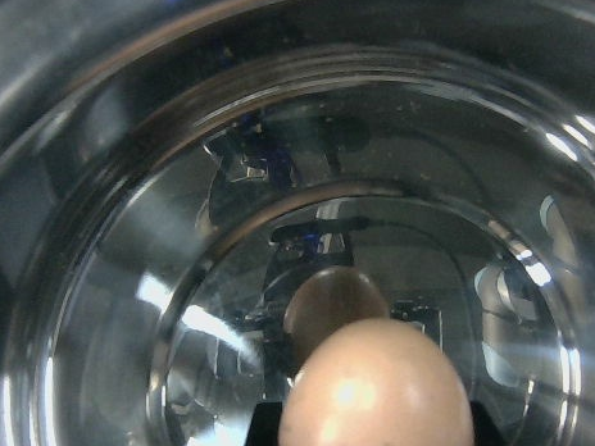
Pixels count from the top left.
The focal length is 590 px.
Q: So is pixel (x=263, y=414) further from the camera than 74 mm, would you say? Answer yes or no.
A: yes
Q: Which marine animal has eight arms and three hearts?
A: The octopus
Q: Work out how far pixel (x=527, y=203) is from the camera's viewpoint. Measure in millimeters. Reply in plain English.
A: Pixel (x=527, y=203) has a depth from the camera of 181 mm.
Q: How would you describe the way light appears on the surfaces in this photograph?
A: Bright highlights and reflections appear on the otherwise dark, glossy surface.
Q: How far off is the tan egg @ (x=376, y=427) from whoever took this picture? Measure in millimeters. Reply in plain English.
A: The depth at the tan egg @ (x=376, y=427) is 108 mm.
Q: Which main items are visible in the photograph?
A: An egg, a shiny round bowl-like surface, and dark gripper parts
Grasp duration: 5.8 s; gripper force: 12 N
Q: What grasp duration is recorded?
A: The recorded grasp duration is 5.8 s.
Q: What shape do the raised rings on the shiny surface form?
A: The rings form roughly concentric circles.
